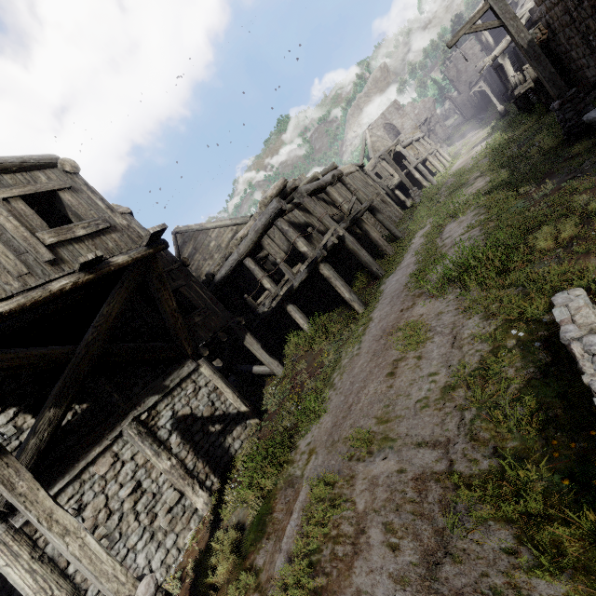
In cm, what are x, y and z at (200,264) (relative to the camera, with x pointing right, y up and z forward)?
(-547, 191, 1675)

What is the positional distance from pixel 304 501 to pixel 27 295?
5774 mm

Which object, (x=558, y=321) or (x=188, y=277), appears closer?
(x=558, y=321)

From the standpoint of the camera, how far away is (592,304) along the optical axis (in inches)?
135

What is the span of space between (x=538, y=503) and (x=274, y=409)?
7190 mm

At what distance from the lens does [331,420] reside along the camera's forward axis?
5.77 m

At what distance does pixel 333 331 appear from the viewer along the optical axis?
406 inches

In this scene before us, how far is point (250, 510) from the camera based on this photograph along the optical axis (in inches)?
222

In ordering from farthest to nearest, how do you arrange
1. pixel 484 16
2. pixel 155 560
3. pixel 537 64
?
pixel 484 16 > pixel 537 64 > pixel 155 560

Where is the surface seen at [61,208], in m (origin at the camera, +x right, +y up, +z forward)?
(-5.37, 2.04, 6.78)

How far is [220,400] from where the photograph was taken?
869 cm

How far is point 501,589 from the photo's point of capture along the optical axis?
7.40 ft

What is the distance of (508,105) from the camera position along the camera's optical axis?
37.3 meters

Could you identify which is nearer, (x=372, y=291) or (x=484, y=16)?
(x=372, y=291)

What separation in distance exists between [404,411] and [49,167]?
29.5 feet

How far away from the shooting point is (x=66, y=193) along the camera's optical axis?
22.0ft

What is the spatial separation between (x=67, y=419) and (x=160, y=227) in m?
4.64

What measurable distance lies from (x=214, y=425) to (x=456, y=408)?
21.5 feet

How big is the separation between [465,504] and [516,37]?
1182 cm

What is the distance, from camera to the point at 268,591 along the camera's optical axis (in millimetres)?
3756

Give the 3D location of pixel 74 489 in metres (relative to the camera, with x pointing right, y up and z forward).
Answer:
(-4.46, -3.81, 5.94)

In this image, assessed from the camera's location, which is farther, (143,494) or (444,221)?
(444,221)

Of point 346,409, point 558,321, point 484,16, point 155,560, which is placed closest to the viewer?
point 558,321
